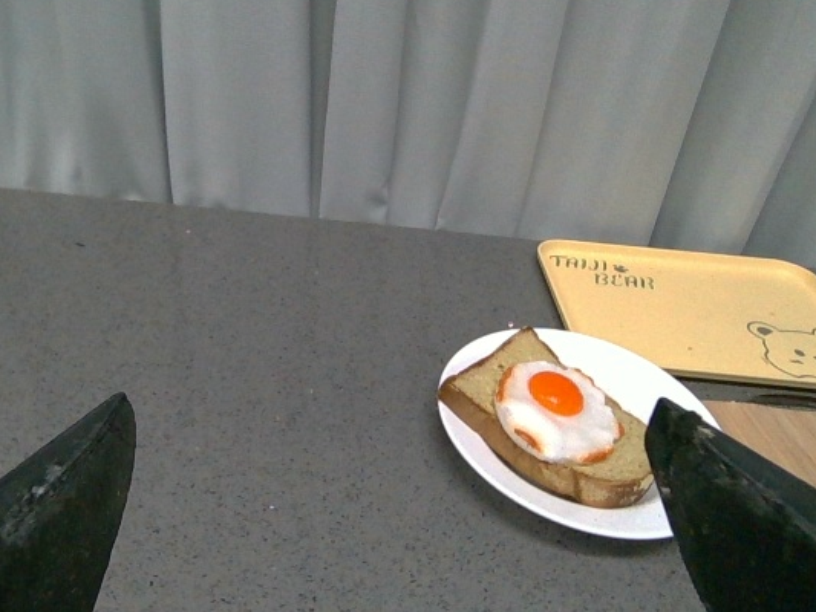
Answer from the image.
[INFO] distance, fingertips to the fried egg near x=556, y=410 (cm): 35.5
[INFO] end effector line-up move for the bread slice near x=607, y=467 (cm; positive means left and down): -17.1, +22.4
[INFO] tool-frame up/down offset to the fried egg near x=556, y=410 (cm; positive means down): +20.7
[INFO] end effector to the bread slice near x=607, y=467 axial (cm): 21.1
